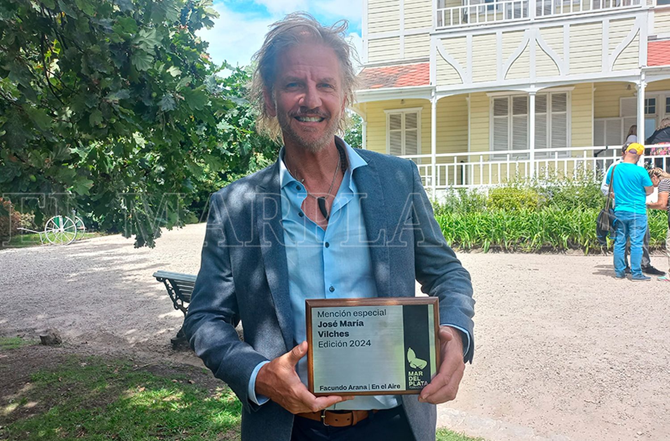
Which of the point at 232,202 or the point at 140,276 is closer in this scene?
the point at 232,202

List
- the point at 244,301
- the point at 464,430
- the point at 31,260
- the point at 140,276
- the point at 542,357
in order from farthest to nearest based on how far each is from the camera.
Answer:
the point at 31,260, the point at 140,276, the point at 542,357, the point at 464,430, the point at 244,301

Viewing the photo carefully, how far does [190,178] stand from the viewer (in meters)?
4.11

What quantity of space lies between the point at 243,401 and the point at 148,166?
9.72 feet

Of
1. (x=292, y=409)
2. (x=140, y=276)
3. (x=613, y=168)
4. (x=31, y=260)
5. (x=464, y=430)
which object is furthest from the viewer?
(x=31, y=260)

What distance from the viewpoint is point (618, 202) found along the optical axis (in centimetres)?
820

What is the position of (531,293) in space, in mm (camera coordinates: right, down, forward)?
(3114, 1156, 7902)

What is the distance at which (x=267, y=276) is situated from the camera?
1624 millimetres

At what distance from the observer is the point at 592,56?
14891 millimetres

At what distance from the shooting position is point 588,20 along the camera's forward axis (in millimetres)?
14773

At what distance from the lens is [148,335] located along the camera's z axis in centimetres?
667

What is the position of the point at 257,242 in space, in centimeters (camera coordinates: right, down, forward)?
(-26, 7, 169)

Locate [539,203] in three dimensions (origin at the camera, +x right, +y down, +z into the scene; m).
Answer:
(5.53, -0.46, 13.48)

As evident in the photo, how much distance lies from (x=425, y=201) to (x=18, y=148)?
230 cm

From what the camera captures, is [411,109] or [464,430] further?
[411,109]

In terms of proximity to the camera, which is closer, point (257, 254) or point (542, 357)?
point (257, 254)

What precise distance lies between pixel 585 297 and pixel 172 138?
6654mm

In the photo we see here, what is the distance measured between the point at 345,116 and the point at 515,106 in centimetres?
1604

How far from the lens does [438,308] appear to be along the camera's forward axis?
1514 mm

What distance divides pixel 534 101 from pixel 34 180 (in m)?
15.7

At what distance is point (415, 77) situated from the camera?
1703 cm

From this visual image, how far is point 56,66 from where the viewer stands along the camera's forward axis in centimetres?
352

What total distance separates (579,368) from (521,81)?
12.4 meters
